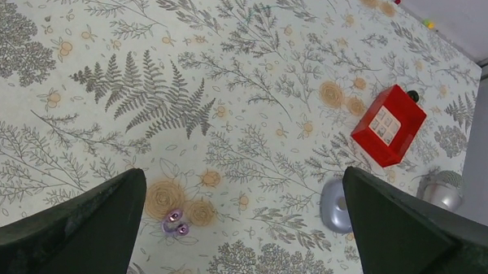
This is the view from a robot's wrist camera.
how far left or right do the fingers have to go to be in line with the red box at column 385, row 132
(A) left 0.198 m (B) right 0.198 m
(B)
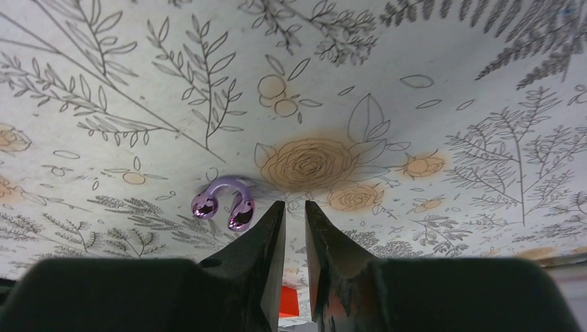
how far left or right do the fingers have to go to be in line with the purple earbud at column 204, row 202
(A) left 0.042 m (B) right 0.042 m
(A)
